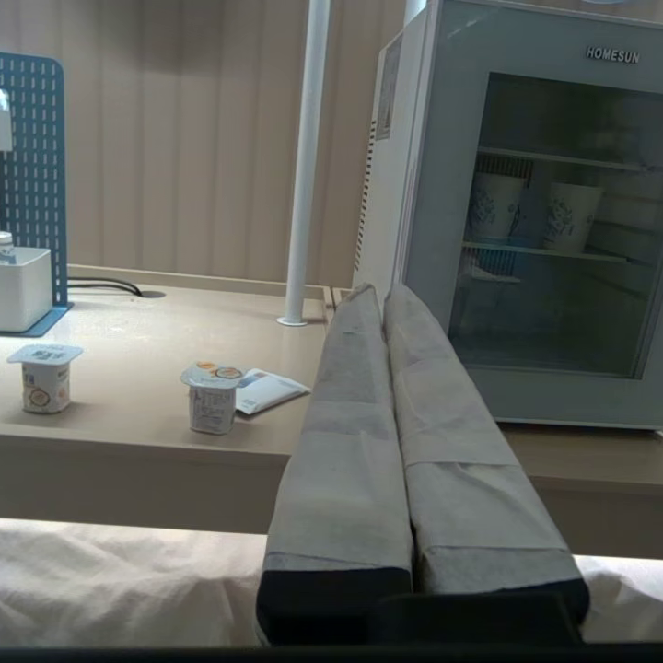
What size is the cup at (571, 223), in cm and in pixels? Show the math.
Actual size ≈ 7.8 cm
Edges: (567, 252), (577, 185)
Size in the image = √((577 - 567)² + (252 - 185)²) = 68 px
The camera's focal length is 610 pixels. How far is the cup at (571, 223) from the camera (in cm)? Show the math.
Depth = focal length · actual size / size in the image = 610 · 7.8 / 68 = 70.0 cm
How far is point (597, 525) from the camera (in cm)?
66.6
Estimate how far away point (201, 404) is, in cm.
63.6
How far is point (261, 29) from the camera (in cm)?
112.9
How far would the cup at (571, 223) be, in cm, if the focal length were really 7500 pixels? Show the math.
Depth = focal length · actual size / size in the image = 7500 · 7.8 / 68 = 860.3 cm
